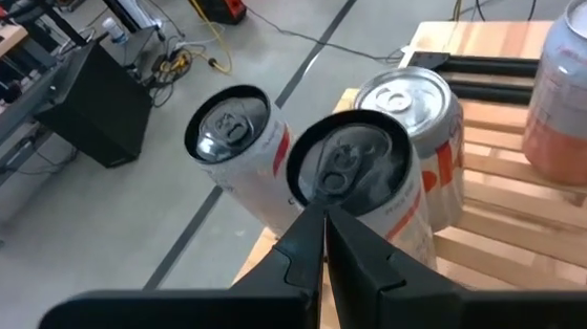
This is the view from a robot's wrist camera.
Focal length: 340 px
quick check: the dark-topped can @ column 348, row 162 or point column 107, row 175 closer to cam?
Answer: Going with the dark-topped can @ column 348, row 162.
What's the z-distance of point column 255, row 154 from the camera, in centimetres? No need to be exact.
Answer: Maybe 17cm.
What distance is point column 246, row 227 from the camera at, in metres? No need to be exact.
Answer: I'd estimate 1.59m.
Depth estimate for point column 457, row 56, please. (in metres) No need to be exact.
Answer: Estimated at 0.56m.
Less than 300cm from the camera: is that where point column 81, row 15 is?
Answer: no
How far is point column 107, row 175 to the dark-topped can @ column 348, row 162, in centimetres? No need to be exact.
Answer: It's about 244cm.
